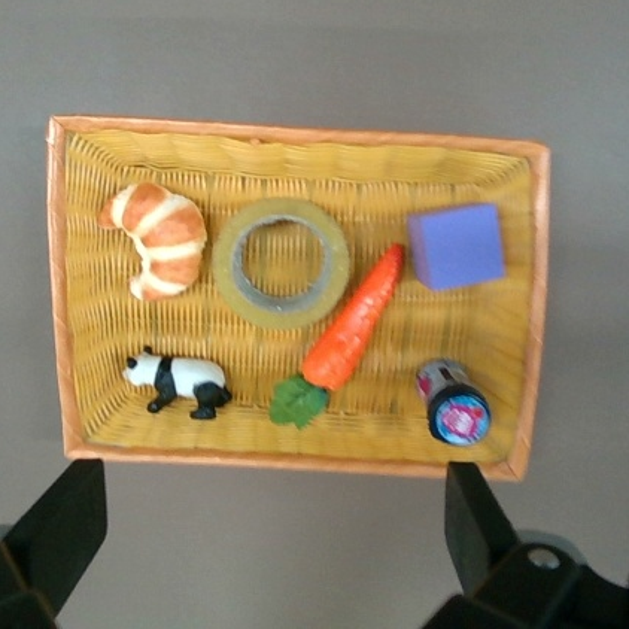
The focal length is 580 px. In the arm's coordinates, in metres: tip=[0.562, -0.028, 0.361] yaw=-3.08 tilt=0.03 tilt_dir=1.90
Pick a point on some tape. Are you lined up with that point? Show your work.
Tape: pixel (272, 312)
Where the gripper would land: (296, 306)
Offset right in the picture: about -0.020 m
Offset up in the picture: about -0.004 m
Picture right, in the arm's axes = (cos(yaw), sin(yaw)) = (cos(-3.08), sin(-3.08)) = (-0.998, -0.062)
Picture up, in the arm's axes = (-sin(yaw), cos(yaw)) = (0.062, -0.998)
Move = offset right * picture right + offset up * picture up = -0.020 * (-0.998, -0.062) + (-0.004) * (0.062, -0.998) = (0.020, 0.005) m
Goal = tip + move = (0.562, -0.028) + (0.020, 0.005) = (0.582, -0.023) m
Length of the move = sqrt(0.020^2 + 0.005^2) = 0.021 m
Lined up (within 0.02 m)? 0.021 >= 0.02, so no
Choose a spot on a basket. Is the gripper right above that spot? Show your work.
Basket: pixel (371, 178)
Where the gripper would land: (296, 306)
Offset right in the picture: about 0.068 m
Offset up in the picture: about 0.107 m
Picture right, in the arm's axes = (cos(yaw), sin(yaw)) = (cos(-3.08), sin(-3.08)) = (-0.998, -0.062)
Picture up, in the arm's axes = (-sin(yaw), cos(yaw)) = (0.062, -0.998)
Move = offset right * picture right + offset up * picture up = 0.068 * (-0.998, -0.062) + 0.107 * (0.062, -0.998) = (-0.061, -0.111) m
Goal = tip + move = (0.562, -0.028) + (-0.061, -0.111) = (0.501, -0.139) m
Length of the move = sqrt((-0.061)^2 + (-0.111)^2) = 0.127 m
Lined up (within 0.02 m)? 0.127 >= 0.02, so no
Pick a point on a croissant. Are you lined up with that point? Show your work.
Croissant: pixel (163, 222)
Where the gripper would land: (296, 306)
Offset right in the picture: about -0.106 m
Offset up in the picture: about 0.073 m
Picture right, in the arm's axes = (cos(yaw), sin(yaw)) = (cos(-3.08), sin(-3.08)) = (-0.998, -0.062)
Picture up, in the arm's axes = (-sin(yaw), cos(yaw)) = (0.062, -0.998)
Move = offset right * picture right + offset up * picture up = -0.106 * (-0.998, -0.062) + 0.073 * (0.062, -0.998) = (0.110, -0.066) m
Goal = tip + move = (0.562, -0.028) + (0.110, -0.066) = (0.672, -0.094) m
Length of the move = sqrt(0.110^2 + (-0.066)^2) = 0.128 m
Lined up (within 0.02 m)? 0.128 >= 0.02, so no
